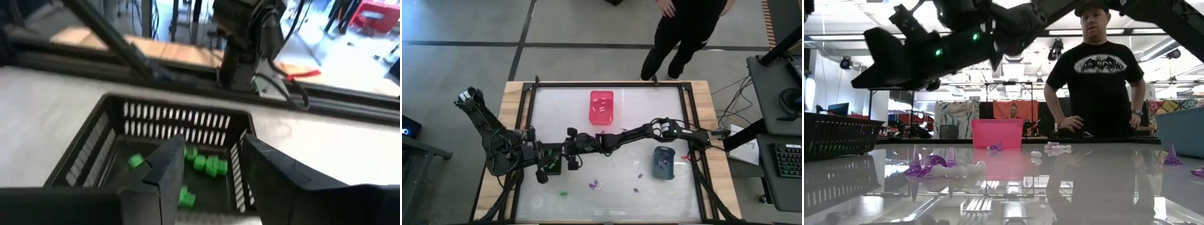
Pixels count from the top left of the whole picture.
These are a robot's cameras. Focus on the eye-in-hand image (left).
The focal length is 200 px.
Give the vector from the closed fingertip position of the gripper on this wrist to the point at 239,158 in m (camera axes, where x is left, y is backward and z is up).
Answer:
(-0.030, -0.095, -0.028)

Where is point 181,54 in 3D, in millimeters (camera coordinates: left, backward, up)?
(37, -438, 121)

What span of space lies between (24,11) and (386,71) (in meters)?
4.388

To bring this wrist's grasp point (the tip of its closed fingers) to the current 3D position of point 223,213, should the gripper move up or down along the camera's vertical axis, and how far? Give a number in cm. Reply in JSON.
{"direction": "down", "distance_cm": 7.3}

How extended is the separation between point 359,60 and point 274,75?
10.616ft

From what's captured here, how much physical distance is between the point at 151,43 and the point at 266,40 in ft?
0.953

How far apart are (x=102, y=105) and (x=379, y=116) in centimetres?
41.6

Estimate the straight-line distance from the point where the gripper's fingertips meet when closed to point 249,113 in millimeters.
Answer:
118

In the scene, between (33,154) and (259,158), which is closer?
(259,158)

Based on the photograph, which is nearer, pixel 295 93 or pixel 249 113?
pixel 249 113

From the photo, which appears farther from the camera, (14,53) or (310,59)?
(310,59)

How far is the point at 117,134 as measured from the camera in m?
0.224

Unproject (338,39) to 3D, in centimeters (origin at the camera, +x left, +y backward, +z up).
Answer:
(-233.8, -337.8, 120.6)

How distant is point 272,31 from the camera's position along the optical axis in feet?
0.828

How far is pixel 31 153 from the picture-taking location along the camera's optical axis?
8.23 inches

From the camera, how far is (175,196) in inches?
3.17

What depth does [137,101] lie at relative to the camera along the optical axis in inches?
8.42

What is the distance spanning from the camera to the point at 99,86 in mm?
312

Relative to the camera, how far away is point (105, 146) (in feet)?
0.664

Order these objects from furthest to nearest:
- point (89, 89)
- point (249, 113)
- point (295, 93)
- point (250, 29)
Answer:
1. point (295, 93)
2. point (89, 89)
3. point (250, 29)
4. point (249, 113)

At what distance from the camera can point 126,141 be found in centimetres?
22.7

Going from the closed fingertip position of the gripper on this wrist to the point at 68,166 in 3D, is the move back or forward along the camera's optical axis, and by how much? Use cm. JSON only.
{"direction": "forward", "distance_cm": 3.9}

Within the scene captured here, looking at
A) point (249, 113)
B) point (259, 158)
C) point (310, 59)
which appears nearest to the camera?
point (259, 158)

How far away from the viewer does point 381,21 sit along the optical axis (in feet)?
10.629

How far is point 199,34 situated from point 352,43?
2608 mm

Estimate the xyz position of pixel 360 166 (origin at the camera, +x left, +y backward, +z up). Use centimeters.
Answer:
(-21.0, -26.1, -7.3)

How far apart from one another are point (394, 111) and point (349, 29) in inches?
157.99
